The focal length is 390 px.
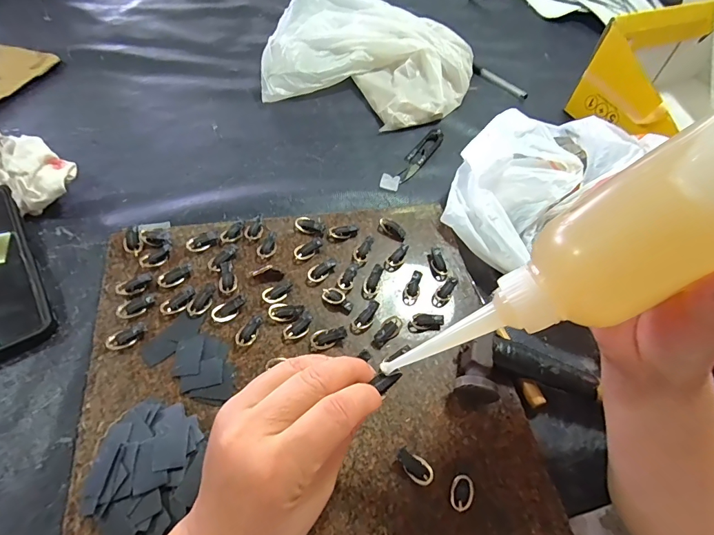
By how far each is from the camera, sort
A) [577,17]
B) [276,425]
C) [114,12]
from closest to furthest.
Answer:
[276,425] → [114,12] → [577,17]

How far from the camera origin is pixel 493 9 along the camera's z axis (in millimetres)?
705

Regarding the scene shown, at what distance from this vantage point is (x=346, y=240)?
343 mm

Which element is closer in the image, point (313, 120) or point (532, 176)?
point (532, 176)

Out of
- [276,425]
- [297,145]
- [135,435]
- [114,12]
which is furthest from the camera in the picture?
[114,12]

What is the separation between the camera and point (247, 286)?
1.015 ft

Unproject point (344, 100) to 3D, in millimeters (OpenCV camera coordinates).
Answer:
(-16, -216, 497)

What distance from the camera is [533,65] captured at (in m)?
0.62

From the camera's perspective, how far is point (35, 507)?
233 mm

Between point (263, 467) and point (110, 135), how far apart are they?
424 mm

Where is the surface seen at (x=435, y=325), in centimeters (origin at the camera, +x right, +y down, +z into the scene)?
(6.1, 4.6, 30.2)

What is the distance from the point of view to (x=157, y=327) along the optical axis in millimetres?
285

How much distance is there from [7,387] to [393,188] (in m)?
0.35

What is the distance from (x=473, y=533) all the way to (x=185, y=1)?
2.510 ft

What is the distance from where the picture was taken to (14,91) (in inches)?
17.54

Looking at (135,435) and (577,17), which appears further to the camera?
(577,17)

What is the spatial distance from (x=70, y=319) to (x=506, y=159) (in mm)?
383

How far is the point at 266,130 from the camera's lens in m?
0.45

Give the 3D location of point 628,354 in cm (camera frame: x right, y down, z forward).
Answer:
(14.3, 4.5, 20.2)

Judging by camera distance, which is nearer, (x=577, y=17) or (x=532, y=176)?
(x=532, y=176)

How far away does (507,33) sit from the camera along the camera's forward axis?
67.7cm

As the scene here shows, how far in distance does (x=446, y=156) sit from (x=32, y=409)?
1.455 ft

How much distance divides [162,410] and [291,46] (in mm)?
427
